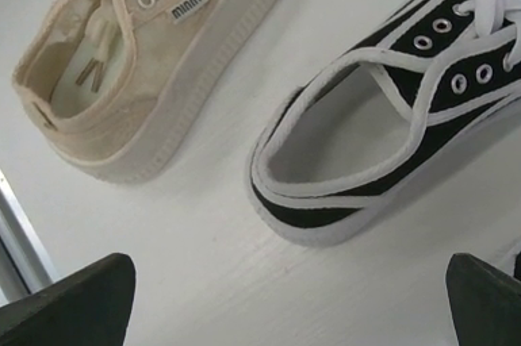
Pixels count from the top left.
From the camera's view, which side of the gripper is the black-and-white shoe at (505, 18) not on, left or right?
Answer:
left
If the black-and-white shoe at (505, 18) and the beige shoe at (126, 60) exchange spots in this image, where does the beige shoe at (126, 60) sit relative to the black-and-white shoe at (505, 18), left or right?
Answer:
right
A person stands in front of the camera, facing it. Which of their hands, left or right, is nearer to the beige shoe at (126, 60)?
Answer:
right
